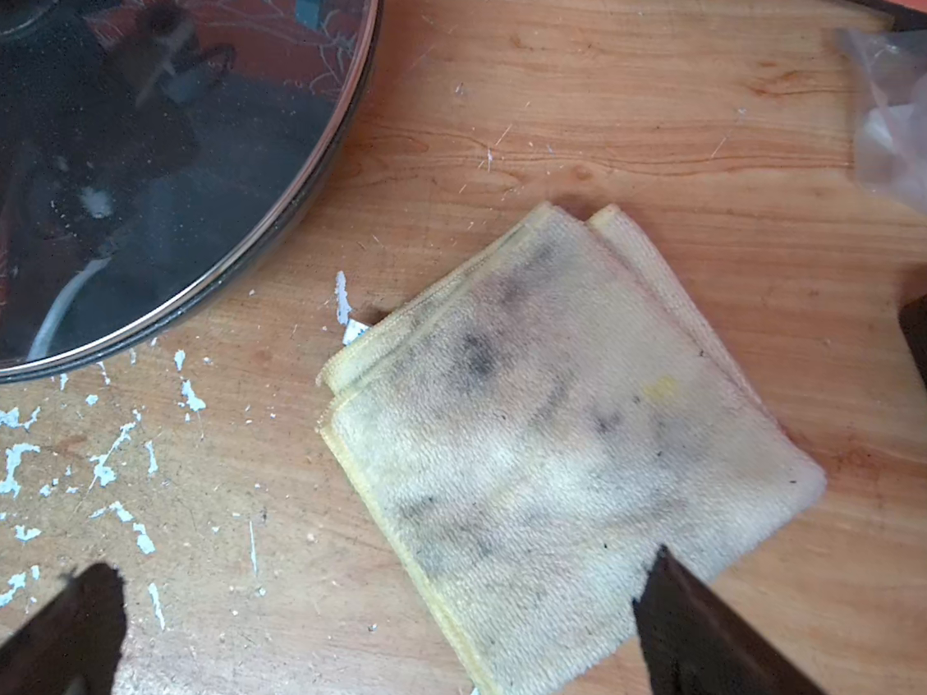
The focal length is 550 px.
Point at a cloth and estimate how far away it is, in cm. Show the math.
Position in the image: (546, 427)
Edges: (400, 557), (710, 328)
Span in pixels = sqrt((710 - 400)^2 + (557 - 328)^2) = 385 px
Actual span: about 16.5 cm
Distance from the camera = focal length * actual span / span in pixels = 550 * 16.5 / 385 = 23.6 cm
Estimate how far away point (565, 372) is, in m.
0.25
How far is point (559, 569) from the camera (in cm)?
22.7
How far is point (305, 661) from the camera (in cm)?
24.1
